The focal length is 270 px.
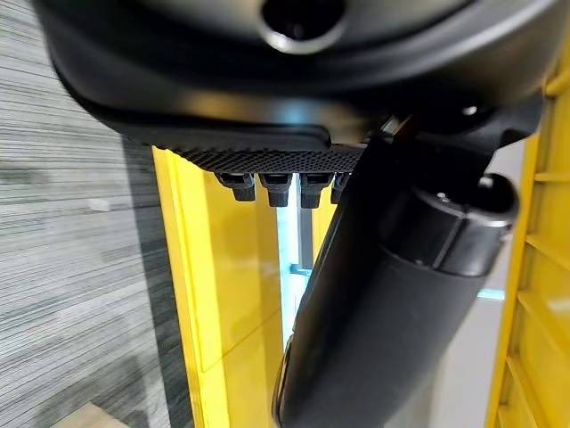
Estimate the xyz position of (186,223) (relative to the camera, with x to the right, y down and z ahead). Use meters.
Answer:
(-0.274, -0.005, 0.657)

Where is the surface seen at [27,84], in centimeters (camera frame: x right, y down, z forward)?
(-54.8, -28.5, 53.1)

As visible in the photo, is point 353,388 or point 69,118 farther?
point 69,118

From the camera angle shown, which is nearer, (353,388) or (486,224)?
(486,224)

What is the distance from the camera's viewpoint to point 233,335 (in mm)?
832

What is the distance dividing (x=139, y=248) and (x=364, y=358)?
83.9cm

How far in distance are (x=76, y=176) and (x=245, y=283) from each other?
1.694ft

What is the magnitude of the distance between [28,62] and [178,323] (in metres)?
0.76

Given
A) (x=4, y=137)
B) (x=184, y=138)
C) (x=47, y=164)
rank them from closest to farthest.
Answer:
(x=184, y=138), (x=4, y=137), (x=47, y=164)

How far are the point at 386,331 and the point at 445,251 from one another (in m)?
0.02

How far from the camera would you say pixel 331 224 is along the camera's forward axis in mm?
68

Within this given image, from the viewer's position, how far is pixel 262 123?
0.194ft

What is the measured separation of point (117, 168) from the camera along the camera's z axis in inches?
27.46

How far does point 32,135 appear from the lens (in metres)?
0.55

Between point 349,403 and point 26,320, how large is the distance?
76.7cm

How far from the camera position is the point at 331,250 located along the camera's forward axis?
0.218ft

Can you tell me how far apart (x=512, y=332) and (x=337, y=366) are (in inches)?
36.49

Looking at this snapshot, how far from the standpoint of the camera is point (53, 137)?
57.9cm

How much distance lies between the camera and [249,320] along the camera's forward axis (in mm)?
900

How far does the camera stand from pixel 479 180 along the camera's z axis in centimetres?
5.8

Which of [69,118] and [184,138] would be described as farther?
[69,118]

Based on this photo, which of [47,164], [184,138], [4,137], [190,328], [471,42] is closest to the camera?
[471,42]

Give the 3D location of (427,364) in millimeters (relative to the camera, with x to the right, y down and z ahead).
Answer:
(31, 34, 67)
